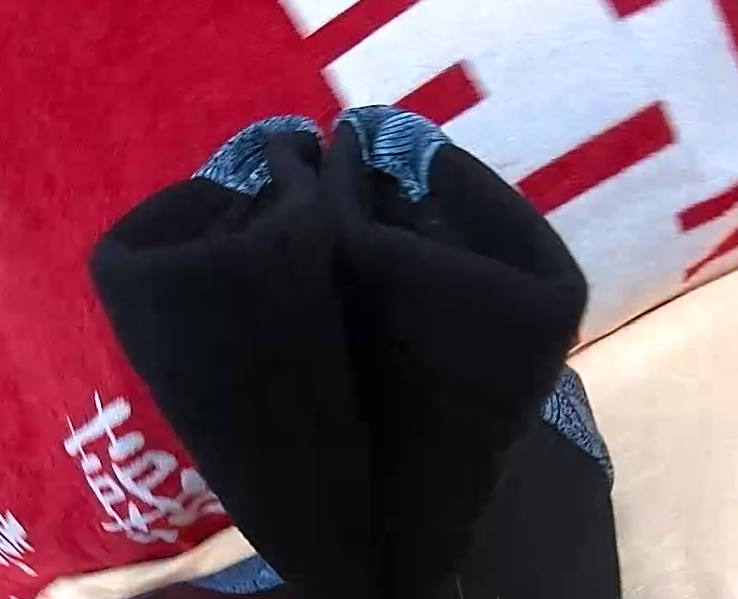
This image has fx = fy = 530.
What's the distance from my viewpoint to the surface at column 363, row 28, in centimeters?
21.2
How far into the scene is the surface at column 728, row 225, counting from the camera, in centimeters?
21.5
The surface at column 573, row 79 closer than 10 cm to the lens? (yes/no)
no
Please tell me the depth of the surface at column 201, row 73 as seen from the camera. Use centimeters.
23.8
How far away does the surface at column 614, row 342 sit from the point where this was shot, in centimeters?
25.4
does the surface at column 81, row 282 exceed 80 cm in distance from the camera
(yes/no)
no
